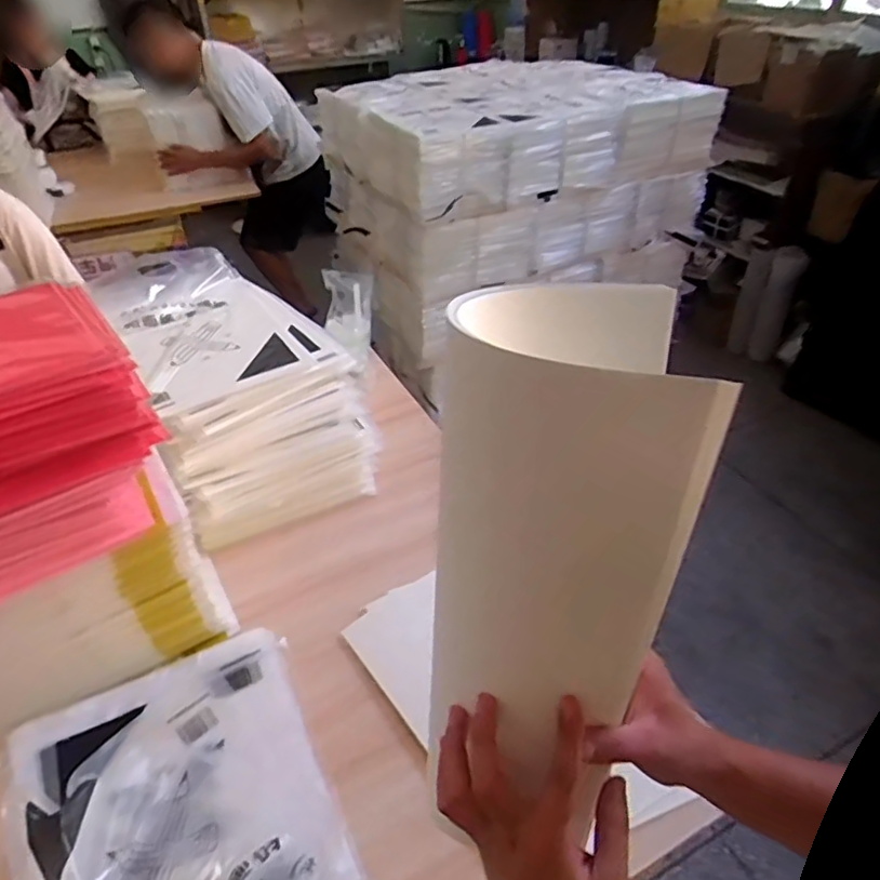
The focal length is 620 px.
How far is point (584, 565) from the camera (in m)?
0.287
